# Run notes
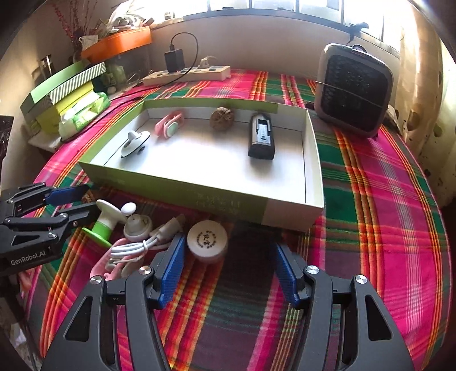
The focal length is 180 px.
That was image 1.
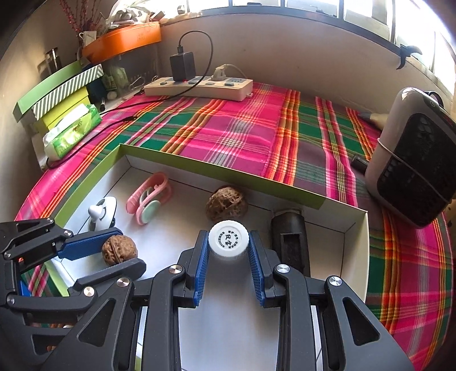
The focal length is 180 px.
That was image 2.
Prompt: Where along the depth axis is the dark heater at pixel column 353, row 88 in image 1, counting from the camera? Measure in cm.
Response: 16.3

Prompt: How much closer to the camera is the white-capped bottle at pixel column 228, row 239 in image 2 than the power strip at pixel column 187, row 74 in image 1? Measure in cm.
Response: 26.1

